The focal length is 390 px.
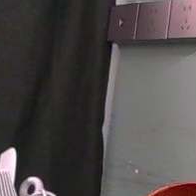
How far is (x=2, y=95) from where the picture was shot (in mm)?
866

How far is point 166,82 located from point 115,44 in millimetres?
171

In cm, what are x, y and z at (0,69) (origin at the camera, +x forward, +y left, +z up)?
(86.1, 19.9, 6.1)

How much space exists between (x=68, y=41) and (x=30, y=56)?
0.10m

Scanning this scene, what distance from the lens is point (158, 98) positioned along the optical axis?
34.27 inches

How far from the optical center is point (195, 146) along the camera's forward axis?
792mm

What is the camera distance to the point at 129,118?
0.92 meters

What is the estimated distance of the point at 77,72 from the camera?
93.1cm

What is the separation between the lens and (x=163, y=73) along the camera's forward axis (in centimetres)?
86.7

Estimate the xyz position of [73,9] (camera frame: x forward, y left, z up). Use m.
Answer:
(0.924, 0.054, 0.205)

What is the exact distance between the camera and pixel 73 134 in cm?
92.4

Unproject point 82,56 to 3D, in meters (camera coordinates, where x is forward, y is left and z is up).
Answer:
(0.934, 0.032, 0.098)

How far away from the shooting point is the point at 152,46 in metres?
0.90

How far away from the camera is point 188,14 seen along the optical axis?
2.593ft
